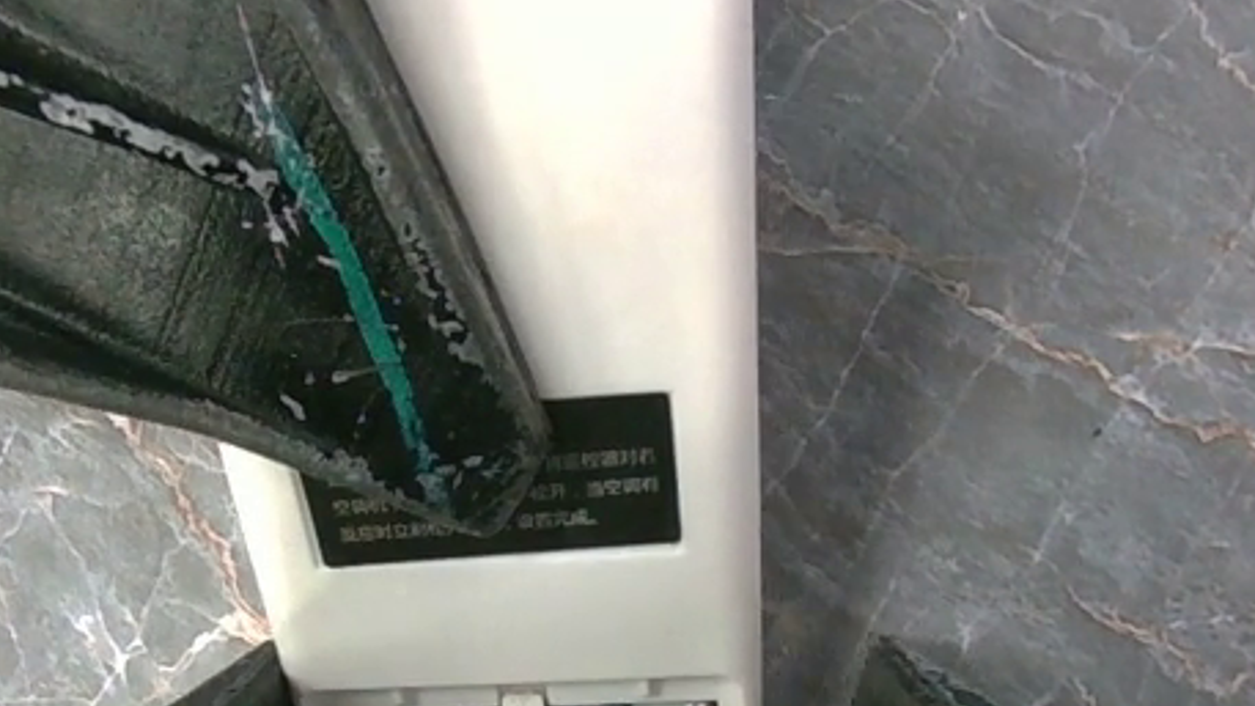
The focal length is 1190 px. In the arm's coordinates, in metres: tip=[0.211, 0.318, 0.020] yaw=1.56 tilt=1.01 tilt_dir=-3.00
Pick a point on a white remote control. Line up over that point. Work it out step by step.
White remote control: at (594, 193)
Spot straight below the gripper: (585, 659)
Offset right in the picture ≈ 0.013 m
Offset up in the picture ≈ 0.039 m
Picture right, in the arm's axes = (cos(yaw), sin(yaw)) = (cos(1.56), sin(1.56)) = (0.011, 1.000)
Picture up, in the arm's axes = (-sin(yaw), cos(yaw)) = (-1.000, 0.011)
Move = offset right · picture right + offset up · picture up = 0.013 · (0.011, 1.000) + 0.039 · (-1.000, 0.011) = (-0.039, 0.013) m
Goal = tip + move = (0.211, 0.318) + (-0.039, 0.013) = (0.172, 0.331) m
Distance to move = √((-0.039)² + 0.013²) = 0.041 m
Lined up before the move (within 0.02 m)? 0.041 ≥ 0.02, so no
